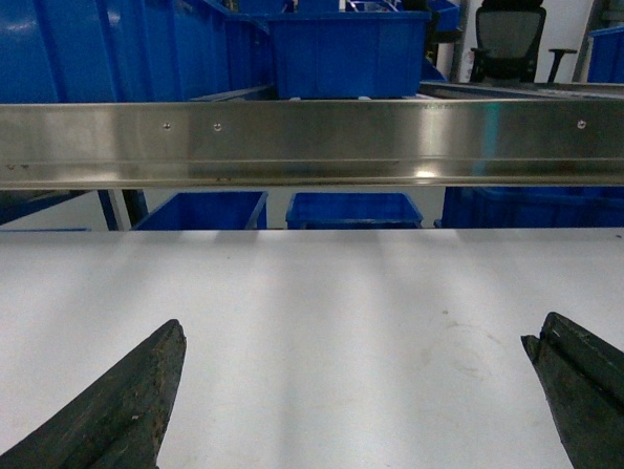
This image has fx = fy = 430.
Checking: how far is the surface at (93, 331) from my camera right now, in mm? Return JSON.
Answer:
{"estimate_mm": 419}
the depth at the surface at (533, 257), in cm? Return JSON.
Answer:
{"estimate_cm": 51.3}
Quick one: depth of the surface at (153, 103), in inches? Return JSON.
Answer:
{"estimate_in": 18.4}
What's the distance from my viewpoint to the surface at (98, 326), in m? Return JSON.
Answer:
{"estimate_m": 0.423}
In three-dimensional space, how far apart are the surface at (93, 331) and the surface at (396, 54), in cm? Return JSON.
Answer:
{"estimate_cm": 80.6}
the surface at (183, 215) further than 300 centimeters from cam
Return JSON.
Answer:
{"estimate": false}
